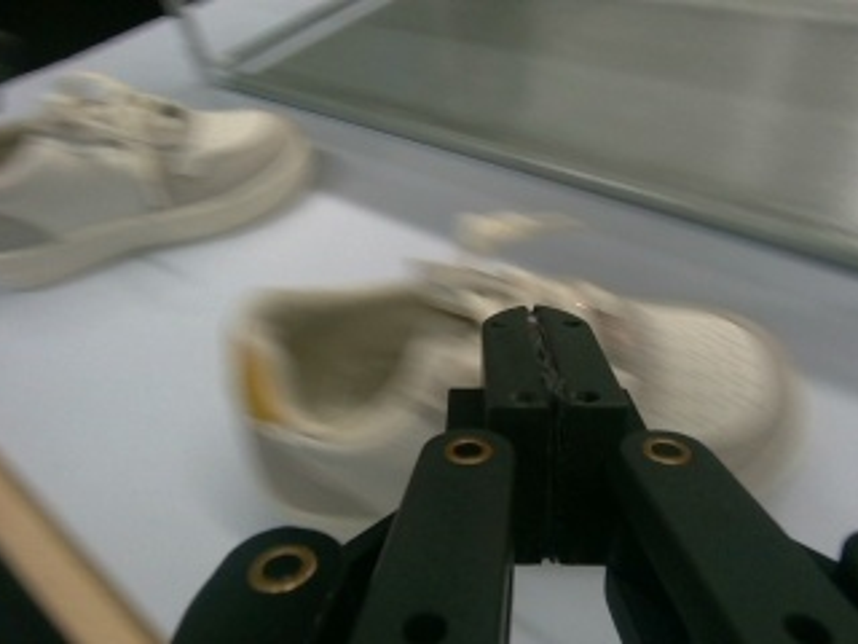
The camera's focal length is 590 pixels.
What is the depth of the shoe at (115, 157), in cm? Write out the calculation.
Physical size ≈ 7.9 cm
Edges: (92, 75), (142, 248)
Size in pixels = √((142 - 92)² + (248 - 75)²) = 180 px
Distance = focal length · physical size / size in pixels = 590 · 7.9 / 180 = 25.9 cm
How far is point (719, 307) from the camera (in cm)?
22.7
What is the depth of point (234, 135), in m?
0.280
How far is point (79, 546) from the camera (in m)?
0.188
